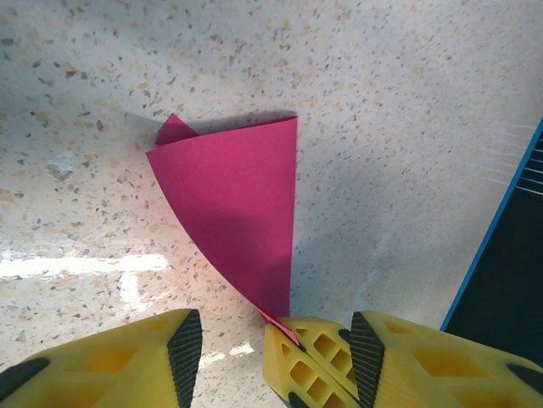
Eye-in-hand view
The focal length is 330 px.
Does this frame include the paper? Yes.
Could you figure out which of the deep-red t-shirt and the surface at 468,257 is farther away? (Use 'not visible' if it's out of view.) not visible
